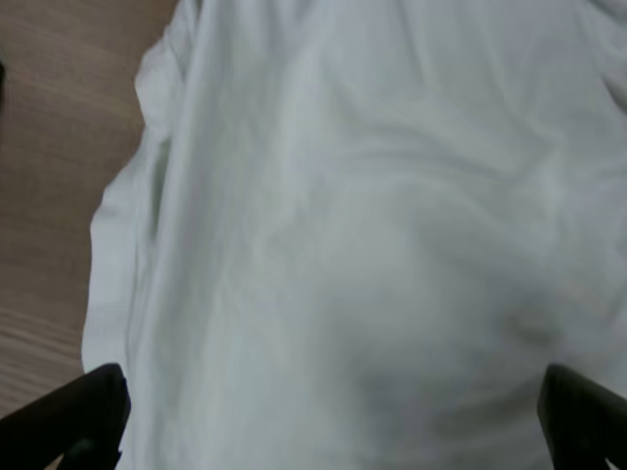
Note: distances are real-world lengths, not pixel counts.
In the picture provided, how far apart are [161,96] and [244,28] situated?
0.197 feet

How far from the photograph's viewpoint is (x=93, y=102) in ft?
0.790

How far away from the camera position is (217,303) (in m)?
0.263

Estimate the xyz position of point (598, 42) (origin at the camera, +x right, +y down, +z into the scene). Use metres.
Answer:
(0.179, -0.121, 0.255)

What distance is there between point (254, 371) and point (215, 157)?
13.4cm

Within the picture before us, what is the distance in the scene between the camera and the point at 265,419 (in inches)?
10.92

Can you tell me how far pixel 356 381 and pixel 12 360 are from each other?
20.9 cm

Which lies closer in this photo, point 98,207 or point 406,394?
point 98,207

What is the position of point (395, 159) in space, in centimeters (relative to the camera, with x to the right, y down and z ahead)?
(5.0, -4.6, 25.7)

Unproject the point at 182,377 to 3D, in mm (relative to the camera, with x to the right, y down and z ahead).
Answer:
(-81, 89, 269)

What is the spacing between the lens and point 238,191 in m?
0.254

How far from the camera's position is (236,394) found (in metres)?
0.274

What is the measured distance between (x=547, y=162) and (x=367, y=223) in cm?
12.4

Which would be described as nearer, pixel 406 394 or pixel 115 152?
pixel 115 152

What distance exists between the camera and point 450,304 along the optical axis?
0.274 meters

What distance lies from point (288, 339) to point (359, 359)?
0.158 feet

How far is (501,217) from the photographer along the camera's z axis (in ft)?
0.878

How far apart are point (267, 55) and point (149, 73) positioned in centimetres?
6.6

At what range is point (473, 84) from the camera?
0.831 feet

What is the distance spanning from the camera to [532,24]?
9.85 inches
